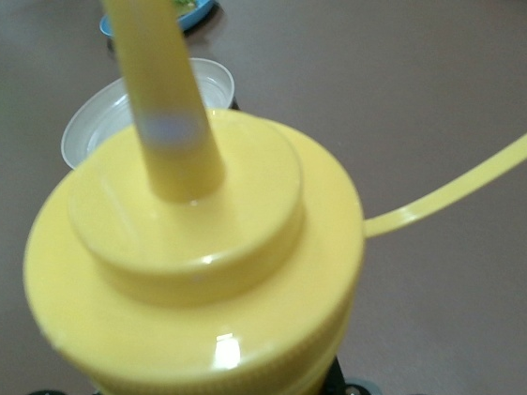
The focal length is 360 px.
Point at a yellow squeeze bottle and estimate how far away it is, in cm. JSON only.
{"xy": [194, 255], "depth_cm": 6.1}
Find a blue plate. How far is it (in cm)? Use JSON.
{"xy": [188, 21], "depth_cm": 53.2}
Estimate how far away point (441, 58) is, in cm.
36.7
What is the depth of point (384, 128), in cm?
32.5
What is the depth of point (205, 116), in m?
0.065
